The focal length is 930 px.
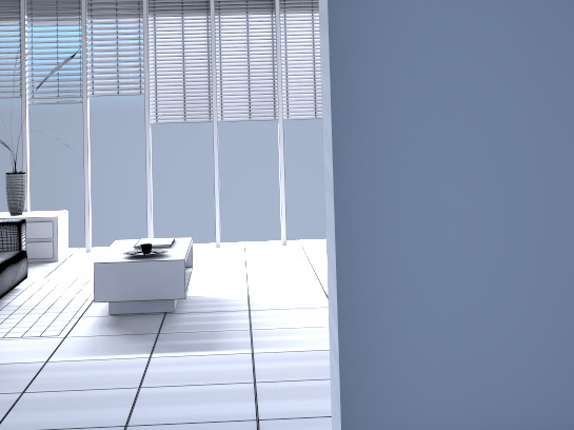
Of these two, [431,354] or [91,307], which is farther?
[91,307]

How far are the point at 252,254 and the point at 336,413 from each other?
19.1 feet

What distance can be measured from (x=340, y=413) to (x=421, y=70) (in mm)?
1397

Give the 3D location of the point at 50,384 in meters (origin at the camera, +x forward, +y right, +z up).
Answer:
(5.18, -1.27, -0.89)

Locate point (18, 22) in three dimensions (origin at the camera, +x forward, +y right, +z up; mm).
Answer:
(9879, -2922, 2069)

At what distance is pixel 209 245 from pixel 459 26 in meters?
6.77

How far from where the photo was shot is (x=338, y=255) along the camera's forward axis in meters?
3.91

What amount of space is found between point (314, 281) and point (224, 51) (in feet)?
10.6

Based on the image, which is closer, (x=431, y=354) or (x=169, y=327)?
(x=431, y=354)

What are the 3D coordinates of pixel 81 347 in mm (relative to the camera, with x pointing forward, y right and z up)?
(5960, -1275, -806)

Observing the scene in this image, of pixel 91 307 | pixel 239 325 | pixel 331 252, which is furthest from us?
pixel 91 307

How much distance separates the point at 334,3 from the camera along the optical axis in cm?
380

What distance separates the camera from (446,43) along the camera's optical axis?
3841mm

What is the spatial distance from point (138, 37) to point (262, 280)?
3.41 m

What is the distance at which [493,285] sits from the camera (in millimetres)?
3957

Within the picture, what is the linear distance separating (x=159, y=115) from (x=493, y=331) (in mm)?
6640

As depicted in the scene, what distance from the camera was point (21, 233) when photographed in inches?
320

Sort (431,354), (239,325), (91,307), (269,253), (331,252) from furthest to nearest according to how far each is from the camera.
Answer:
(269,253) > (91,307) > (239,325) > (431,354) > (331,252)

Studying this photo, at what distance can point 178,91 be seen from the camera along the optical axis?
10.0 m

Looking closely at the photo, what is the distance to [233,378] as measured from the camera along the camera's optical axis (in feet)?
17.0

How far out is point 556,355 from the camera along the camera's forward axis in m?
4.00

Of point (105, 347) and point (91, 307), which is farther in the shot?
point (91, 307)

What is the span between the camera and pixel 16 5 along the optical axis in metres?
10.0
